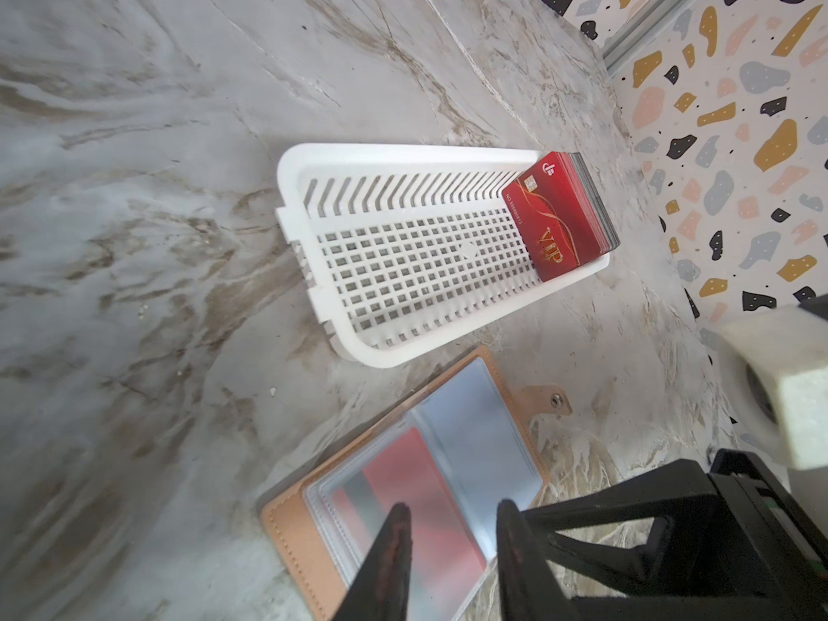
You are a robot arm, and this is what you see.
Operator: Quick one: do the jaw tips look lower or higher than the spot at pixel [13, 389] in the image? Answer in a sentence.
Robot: The jaw tips are lower in the image.
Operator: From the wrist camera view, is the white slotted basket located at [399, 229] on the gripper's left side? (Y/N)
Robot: Y.
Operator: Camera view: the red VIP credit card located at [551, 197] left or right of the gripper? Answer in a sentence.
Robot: Horizontally, the red VIP credit card located at [551, 197] is offset from the gripper to the right.
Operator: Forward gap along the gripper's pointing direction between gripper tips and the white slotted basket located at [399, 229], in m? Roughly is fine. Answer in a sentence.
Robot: Only counting the approach direction, the white slotted basket located at [399, 229] is forward of the fingertip plane by 0.17 m.
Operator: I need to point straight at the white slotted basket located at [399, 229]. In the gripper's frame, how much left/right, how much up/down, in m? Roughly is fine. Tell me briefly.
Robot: Go 0.04 m to the left and 0.04 m up.
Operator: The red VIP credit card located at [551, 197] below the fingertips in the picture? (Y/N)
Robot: N.
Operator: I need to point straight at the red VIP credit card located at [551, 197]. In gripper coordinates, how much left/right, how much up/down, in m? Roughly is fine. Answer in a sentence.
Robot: Move the gripper 0.08 m to the right and 0.04 m up.
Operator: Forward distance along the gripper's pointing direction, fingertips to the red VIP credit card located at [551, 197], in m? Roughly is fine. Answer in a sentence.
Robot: Moving straight along its axis, the tool tip reaches the level of the red VIP credit card located at [551, 197] after 0.24 m.
